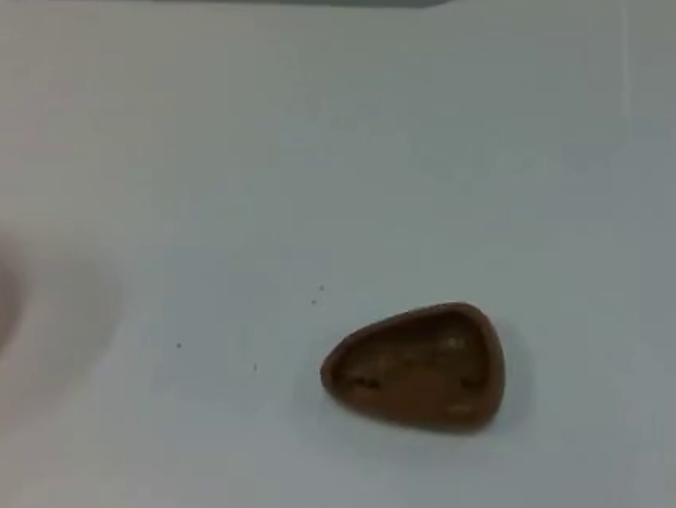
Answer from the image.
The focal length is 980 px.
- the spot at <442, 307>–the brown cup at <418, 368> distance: 0.036 m.
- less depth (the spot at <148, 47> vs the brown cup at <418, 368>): The brown cup at <418, 368>.
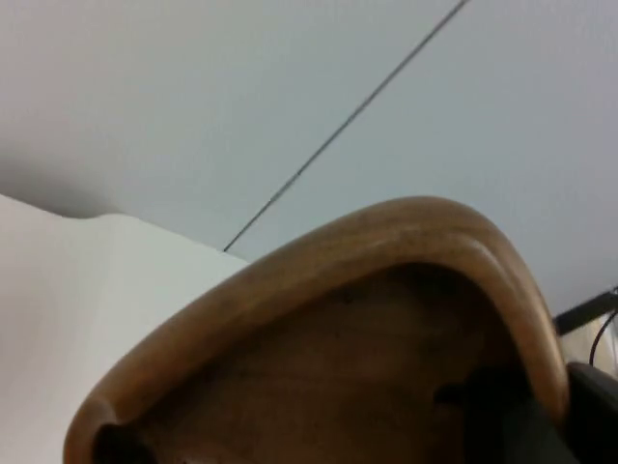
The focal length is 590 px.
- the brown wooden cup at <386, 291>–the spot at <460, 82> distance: 0.380 m.
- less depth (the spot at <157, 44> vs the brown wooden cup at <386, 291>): The brown wooden cup at <386, 291>.
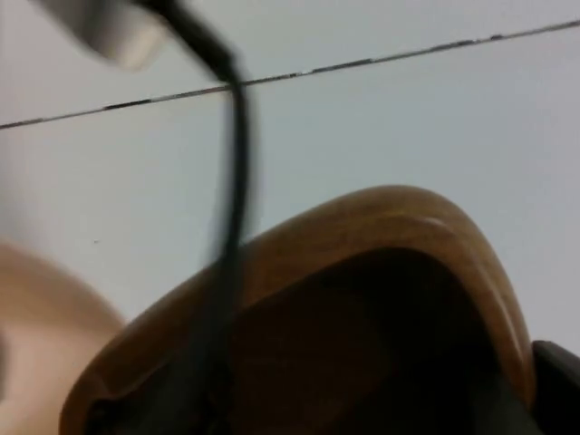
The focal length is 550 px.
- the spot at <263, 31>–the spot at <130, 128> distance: 0.132 m.
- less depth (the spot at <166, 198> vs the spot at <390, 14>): The spot at <390, 14>.
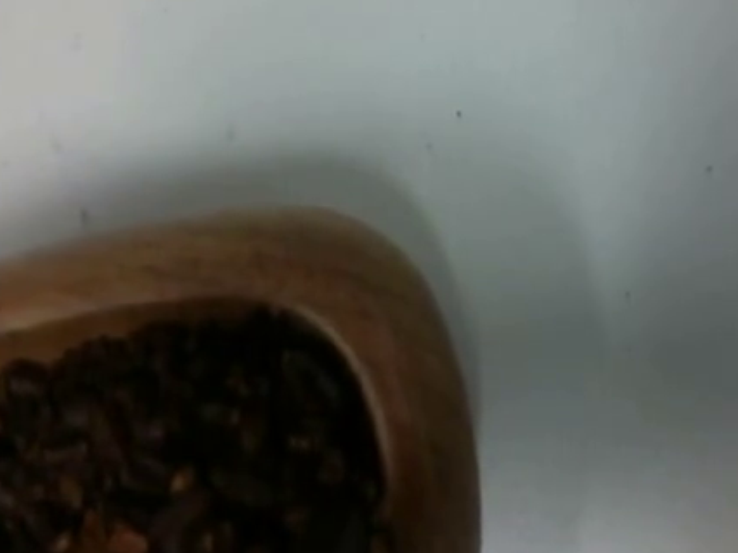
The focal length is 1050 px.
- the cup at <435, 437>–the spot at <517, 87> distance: 0.046 m.
